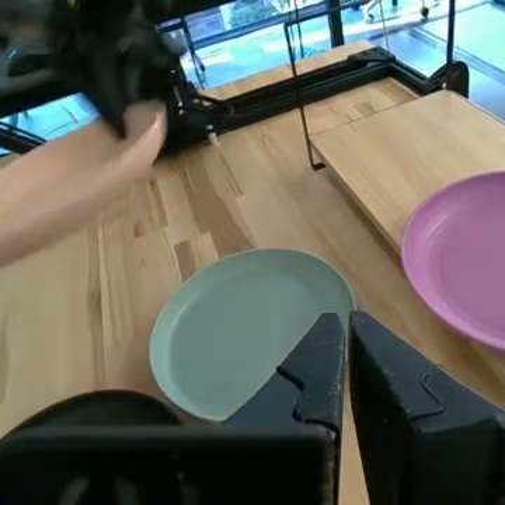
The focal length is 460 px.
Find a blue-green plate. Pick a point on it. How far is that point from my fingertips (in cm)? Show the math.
Where the fingertips would meet: at (345, 330), depth ≈ 10.9 cm
Blue-green plate: at (237, 317), depth ≈ 43.0 cm
Ahead = object depth - fingertip depth = 43.0 - 10.9 = 32.1 cm
Right of the fingertips ≈ -7.0 cm
Down from the fingertips ≈ 4.3 cm
Distance = sqrt(ahead^2 + right^2 + down^2) = sqrt(32.1^2 + (-7.0)^2 + 4.3^2) = 33.1 cm
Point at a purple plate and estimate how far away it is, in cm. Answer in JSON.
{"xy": [502, 232], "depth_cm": 38.6}
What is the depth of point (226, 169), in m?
0.624
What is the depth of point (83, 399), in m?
0.392
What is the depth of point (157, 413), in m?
0.371
